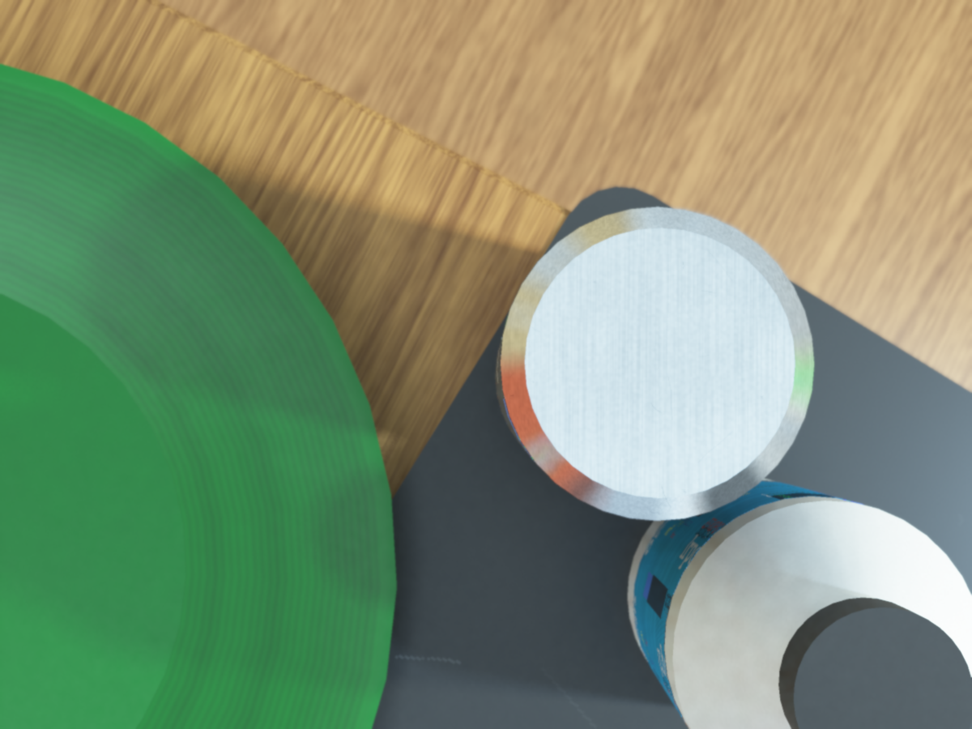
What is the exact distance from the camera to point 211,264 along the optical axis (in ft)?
1.222

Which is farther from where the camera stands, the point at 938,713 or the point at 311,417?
the point at 311,417

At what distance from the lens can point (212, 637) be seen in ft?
1.246

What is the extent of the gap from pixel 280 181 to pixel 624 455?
0.551 ft

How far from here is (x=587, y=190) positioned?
1.000m

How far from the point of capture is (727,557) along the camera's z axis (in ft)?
0.952

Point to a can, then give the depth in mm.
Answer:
[655, 364], 253 mm

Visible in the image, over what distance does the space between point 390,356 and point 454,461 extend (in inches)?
1.23

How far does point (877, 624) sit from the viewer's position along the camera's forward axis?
25.2 centimetres

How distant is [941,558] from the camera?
29.1 centimetres

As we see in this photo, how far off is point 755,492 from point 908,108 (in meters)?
0.730

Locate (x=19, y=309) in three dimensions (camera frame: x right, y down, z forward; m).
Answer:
(-0.118, -0.014, 0.385)

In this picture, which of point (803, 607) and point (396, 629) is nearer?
point (803, 607)

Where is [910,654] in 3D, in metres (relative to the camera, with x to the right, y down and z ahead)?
(0.070, 0.048, 0.252)

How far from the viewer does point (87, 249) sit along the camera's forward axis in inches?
14.91

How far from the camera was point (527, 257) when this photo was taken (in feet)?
1.276

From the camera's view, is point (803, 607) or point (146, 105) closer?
point (803, 607)

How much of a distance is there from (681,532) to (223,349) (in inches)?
4.79
